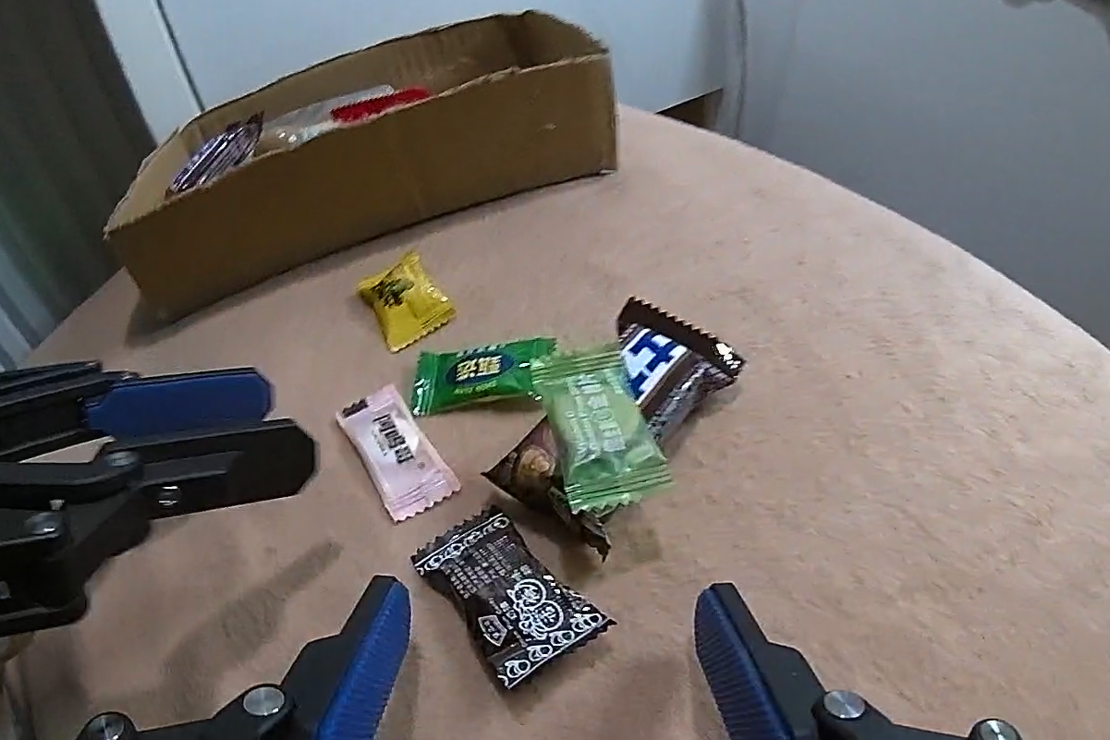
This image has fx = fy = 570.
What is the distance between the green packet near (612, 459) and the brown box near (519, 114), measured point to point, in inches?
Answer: 7.0
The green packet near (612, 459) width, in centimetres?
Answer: 2.1
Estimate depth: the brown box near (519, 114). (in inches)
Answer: 8.7
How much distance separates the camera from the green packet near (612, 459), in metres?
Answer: 0.131
